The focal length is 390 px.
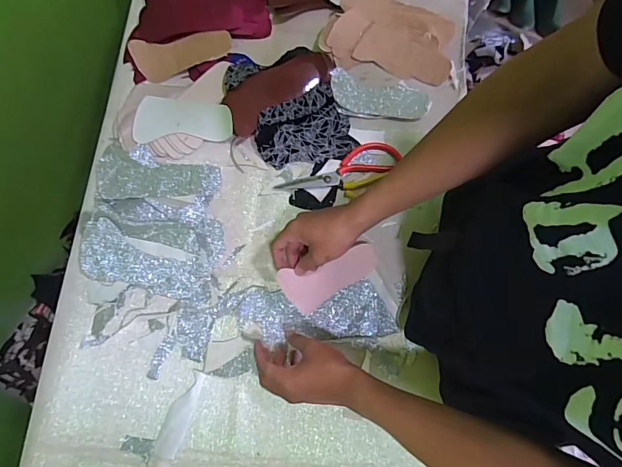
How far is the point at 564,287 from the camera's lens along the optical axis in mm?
276

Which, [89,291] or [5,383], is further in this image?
[5,383]

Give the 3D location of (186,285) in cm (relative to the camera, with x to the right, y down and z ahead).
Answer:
(-19.0, 7.9, 59.9)

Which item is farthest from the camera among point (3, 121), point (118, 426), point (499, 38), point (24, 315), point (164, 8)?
point (499, 38)

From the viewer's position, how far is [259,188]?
64.4cm

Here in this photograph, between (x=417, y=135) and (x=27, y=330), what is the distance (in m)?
1.34

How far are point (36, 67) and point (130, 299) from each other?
97.2 centimetres

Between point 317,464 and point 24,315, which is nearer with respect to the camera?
point 317,464

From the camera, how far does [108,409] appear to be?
0.57 meters

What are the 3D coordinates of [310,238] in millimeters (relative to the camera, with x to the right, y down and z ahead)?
(0, 6, 512)

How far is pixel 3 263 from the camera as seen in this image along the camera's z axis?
1.23 m

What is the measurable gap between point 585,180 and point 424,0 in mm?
615

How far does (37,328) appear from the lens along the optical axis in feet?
4.16

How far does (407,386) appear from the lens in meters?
0.58

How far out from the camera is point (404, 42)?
0.69 metres

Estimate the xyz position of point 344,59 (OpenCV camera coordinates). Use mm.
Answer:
(59, -308, 696)

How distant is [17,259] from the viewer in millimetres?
1252

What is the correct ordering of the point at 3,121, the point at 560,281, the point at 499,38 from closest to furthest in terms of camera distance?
the point at 560,281, the point at 3,121, the point at 499,38

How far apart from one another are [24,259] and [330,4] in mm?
1209

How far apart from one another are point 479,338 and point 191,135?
0.52 metres

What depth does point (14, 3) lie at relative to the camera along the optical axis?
3.403ft

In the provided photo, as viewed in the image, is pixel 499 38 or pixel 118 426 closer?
pixel 118 426

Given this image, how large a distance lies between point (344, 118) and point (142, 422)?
56.4 centimetres
